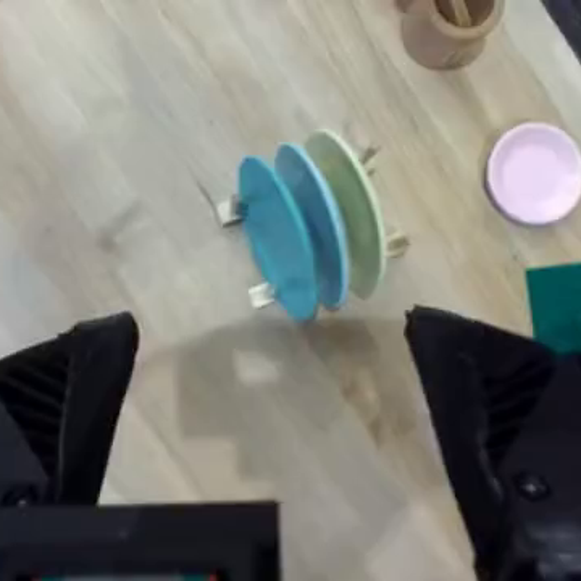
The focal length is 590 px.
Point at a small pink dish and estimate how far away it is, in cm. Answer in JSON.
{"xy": [535, 171], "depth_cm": 46.8}
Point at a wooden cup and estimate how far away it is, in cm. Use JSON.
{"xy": [449, 29], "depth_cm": 41.4}
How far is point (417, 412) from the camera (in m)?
0.465
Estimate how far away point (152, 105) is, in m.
0.455
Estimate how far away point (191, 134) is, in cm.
45.6
